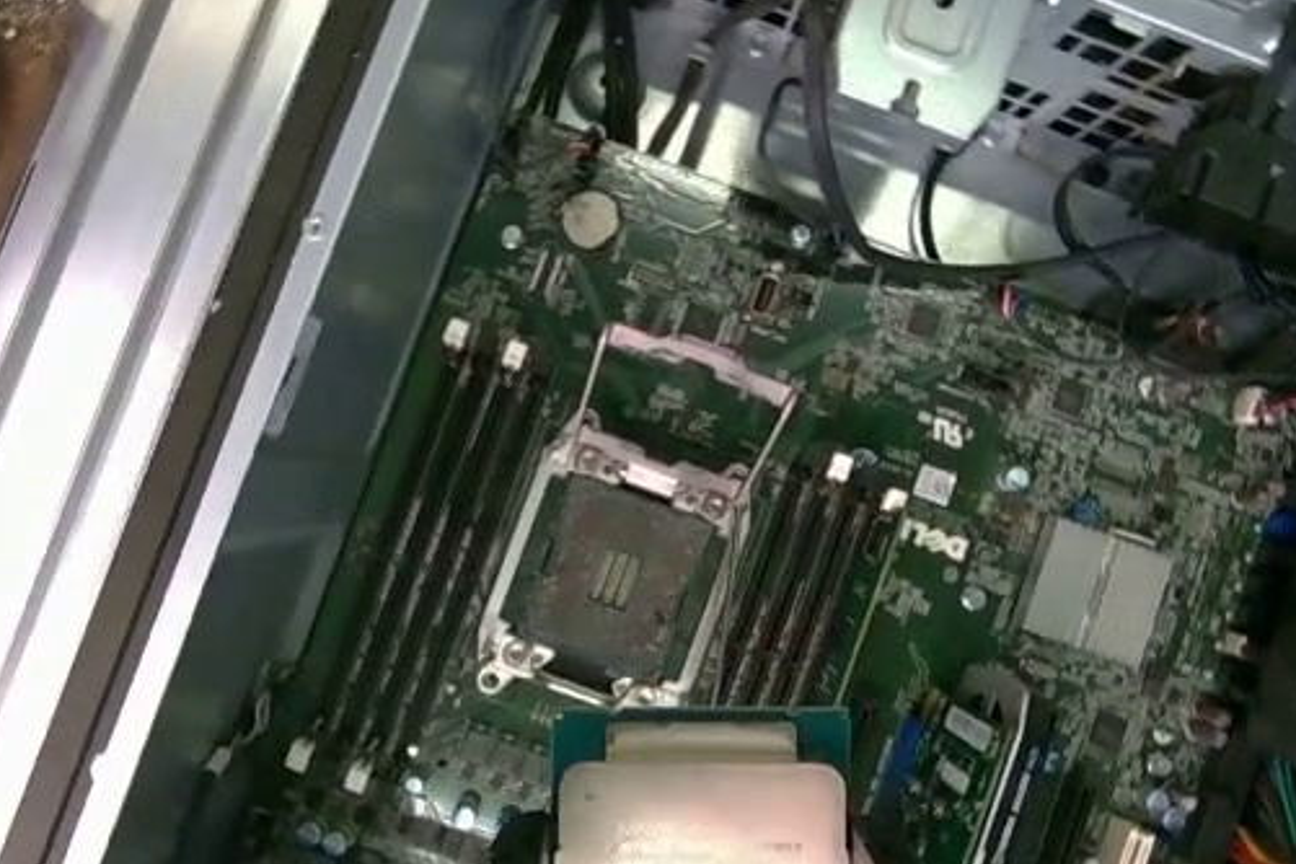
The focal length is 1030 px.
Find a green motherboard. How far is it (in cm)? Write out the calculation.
Location: (694, 466)
Opposite edges: (358, 514), (1221, 742)
Apparent size = sqrt((1221 - 358)**2 + (742 - 514)**2) = 893 px
True size ~ 30.9 cm
Depth = focal length * true size / apparent size = 1030 * 30.9 / 893 = 35.6 cm
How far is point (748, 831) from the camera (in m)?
0.149
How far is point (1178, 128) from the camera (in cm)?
33.7
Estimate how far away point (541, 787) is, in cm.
35.0
